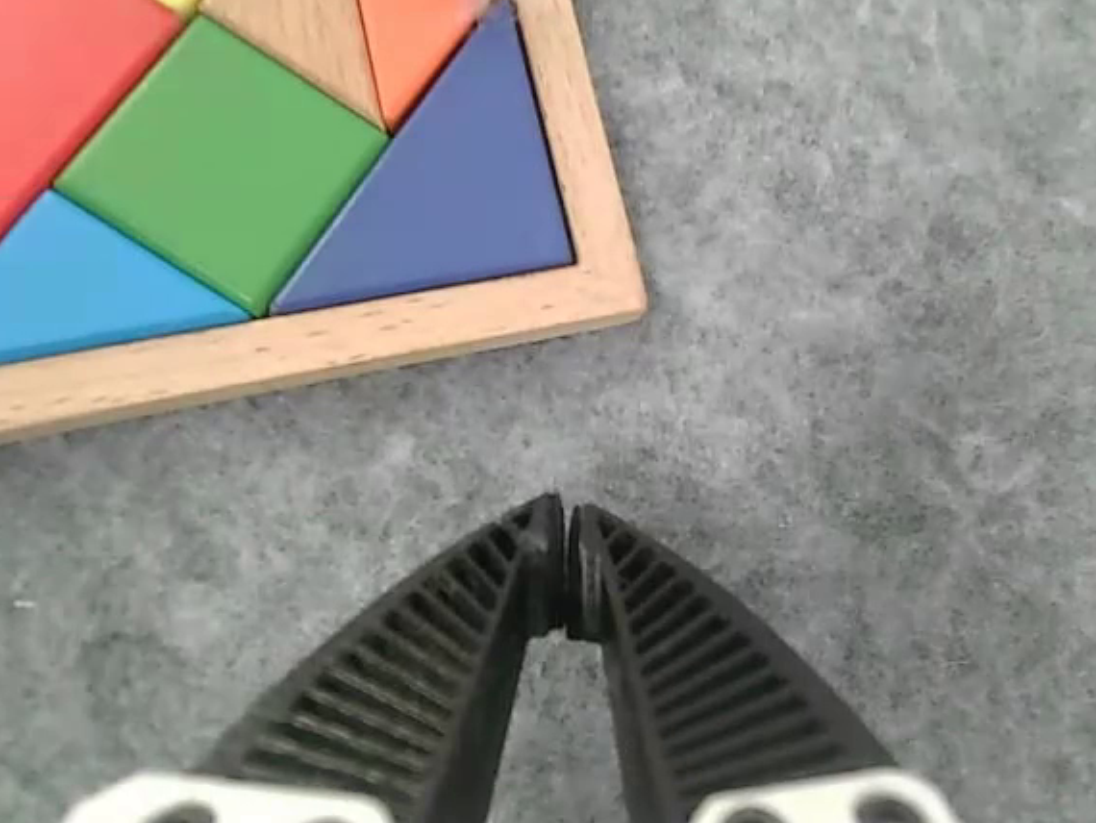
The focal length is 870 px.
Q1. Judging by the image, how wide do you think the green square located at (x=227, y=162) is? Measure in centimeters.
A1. 3.6 cm

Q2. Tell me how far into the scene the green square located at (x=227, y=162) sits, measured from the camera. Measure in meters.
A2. 0.138 m

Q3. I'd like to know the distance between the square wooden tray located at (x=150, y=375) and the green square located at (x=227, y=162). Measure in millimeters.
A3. 36 mm

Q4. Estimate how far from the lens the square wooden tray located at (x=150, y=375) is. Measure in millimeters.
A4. 130 mm

